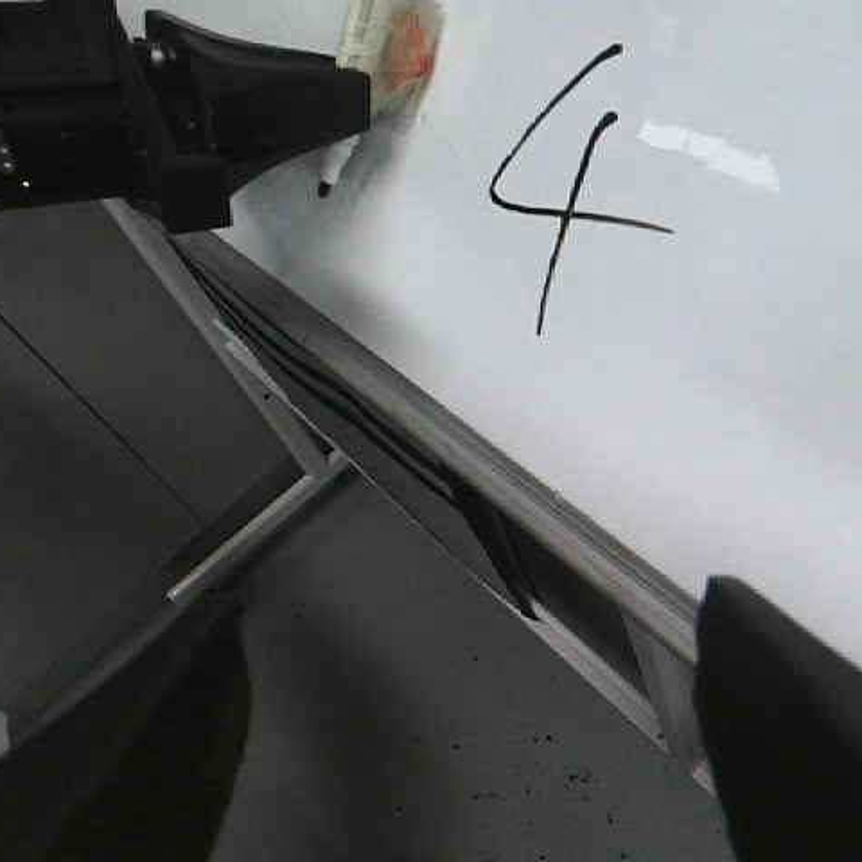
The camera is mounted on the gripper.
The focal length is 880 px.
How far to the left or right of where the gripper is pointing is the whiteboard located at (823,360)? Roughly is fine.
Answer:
96 mm to the right, approximately.
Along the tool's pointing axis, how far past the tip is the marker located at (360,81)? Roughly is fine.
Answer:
About 246 mm along the axis.
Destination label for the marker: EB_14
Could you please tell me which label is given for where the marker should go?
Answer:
The marker should go to the place labelled EB_14.
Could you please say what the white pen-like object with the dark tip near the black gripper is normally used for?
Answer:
Writing or drawing
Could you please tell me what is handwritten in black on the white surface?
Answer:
The number 4 is handwritten in black on the white surface.
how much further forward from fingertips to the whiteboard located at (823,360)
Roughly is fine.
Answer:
The whiteboard located at (823,360) is 128 mm ahead.
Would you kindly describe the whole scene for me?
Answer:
A glossy white board with a metal frame fills the upper right, with a black handwritten figure on it. At the upper left, a black robotic gripper is next to a white pen-like object and a pale item with a reddish stain. Below the board are metal supports and a grey floor with dark specks, and dark gripper fingers show at the lower edges.
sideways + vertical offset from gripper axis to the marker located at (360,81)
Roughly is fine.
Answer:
Shift 37 mm to the left and 71 mm up.
